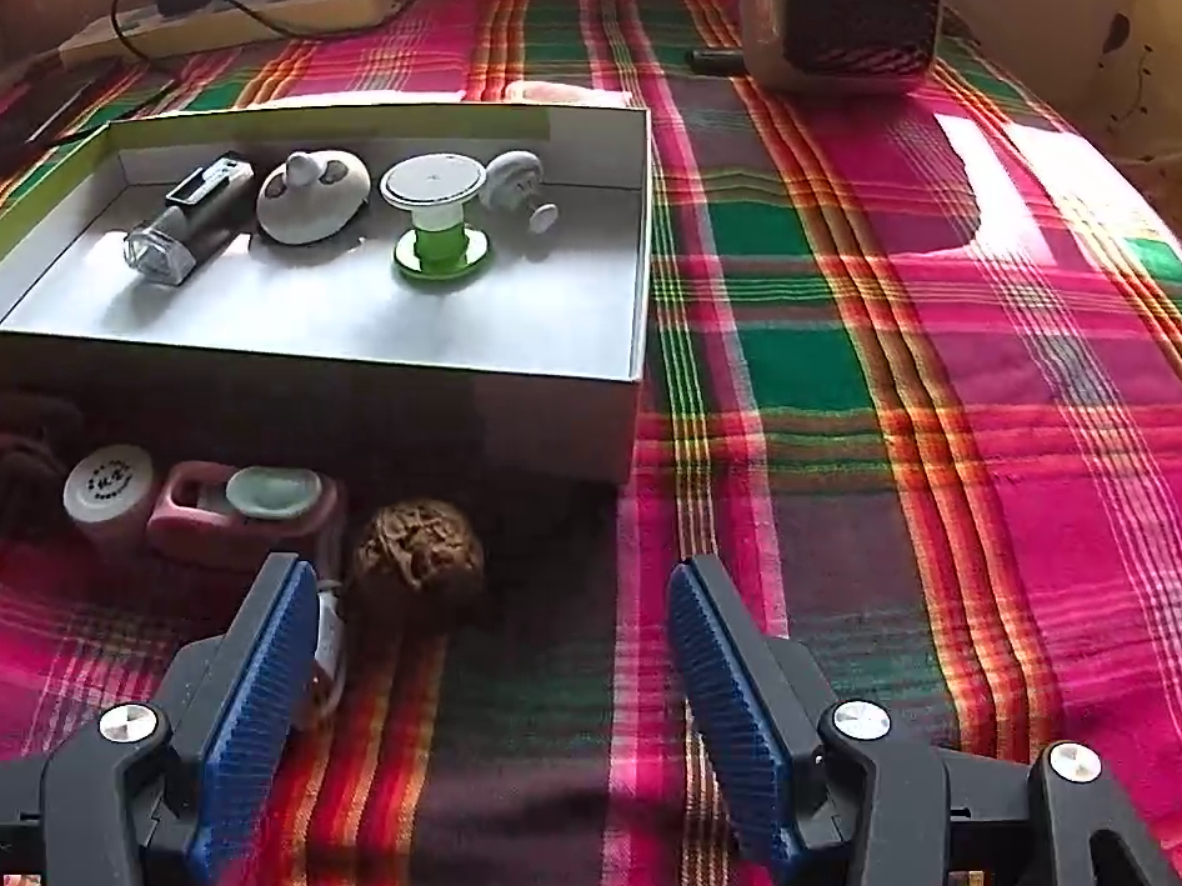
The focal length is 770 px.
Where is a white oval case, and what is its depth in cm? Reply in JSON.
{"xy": [311, 198], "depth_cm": 27.3}
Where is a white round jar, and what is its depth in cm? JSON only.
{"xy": [114, 494], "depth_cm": 17.6}
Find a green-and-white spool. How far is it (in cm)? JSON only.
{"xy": [439, 216], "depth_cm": 24.4}
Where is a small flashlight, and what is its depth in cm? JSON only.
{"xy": [186, 225], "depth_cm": 26.5}
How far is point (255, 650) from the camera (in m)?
0.091
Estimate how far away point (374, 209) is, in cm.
29.2
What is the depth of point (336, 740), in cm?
14.7
